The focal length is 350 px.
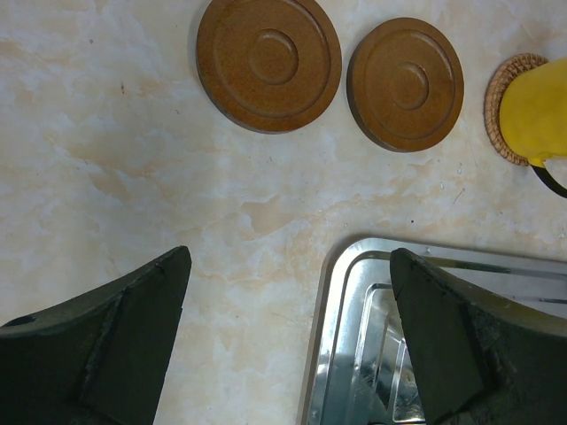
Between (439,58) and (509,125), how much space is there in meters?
0.094

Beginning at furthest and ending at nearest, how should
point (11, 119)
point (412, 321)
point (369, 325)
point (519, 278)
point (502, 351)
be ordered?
point (519, 278) > point (369, 325) > point (11, 119) > point (412, 321) > point (502, 351)

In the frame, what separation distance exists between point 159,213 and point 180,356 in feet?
0.357

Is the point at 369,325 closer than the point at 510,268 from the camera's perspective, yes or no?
Yes

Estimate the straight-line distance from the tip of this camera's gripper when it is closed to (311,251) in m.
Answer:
0.137

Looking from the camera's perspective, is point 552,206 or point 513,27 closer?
point 513,27

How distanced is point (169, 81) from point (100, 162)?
74 millimetres

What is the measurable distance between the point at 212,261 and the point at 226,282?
20mm

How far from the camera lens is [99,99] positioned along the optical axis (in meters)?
0.231

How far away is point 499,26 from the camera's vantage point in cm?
32.1

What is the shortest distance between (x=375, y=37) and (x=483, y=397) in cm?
27.0

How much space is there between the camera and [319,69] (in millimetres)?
264

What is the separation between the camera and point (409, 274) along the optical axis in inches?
4.92

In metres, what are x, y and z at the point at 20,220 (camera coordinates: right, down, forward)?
(-0.174, 0.005, 0.223)

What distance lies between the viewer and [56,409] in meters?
0.070

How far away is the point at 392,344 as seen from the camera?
313 millimetres

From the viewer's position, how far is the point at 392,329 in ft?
1.025

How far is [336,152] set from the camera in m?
0.284

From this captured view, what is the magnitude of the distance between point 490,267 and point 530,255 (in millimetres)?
55

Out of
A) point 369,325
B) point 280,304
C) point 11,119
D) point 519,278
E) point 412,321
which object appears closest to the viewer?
point 412,321

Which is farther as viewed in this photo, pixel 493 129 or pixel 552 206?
pixel 552 206

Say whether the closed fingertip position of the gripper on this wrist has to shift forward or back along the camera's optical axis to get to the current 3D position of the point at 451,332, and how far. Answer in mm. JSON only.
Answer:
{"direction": "back", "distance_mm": 57}

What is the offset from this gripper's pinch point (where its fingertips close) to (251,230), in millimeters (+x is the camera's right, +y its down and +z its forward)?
(-29, -6, 119)

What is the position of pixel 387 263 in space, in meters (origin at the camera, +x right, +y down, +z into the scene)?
(0.088, 0.044, 0.304)

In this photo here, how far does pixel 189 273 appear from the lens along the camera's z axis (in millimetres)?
152

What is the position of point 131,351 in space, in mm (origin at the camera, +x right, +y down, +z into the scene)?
(-44, 39, 97)

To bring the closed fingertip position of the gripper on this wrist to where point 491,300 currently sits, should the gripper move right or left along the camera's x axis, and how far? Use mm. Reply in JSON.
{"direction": "right", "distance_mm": 51}
